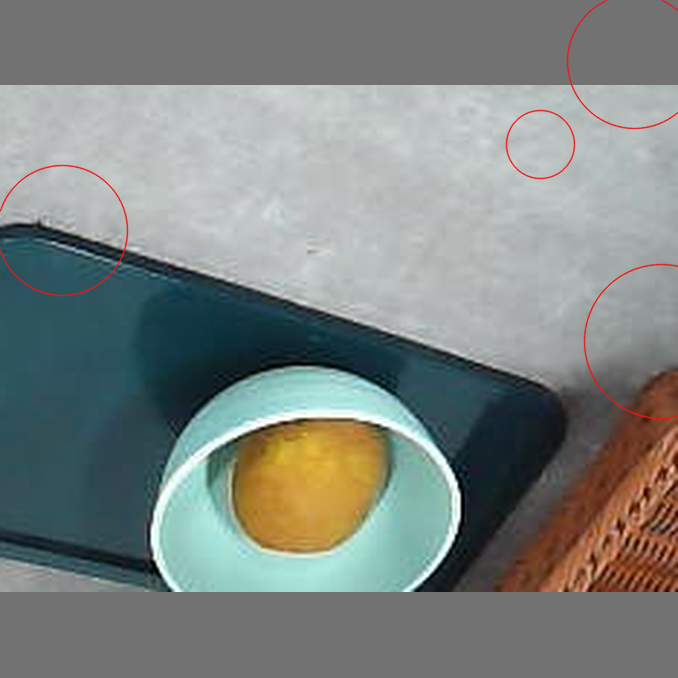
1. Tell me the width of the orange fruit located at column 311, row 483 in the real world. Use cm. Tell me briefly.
Maybe 6.1 cm.
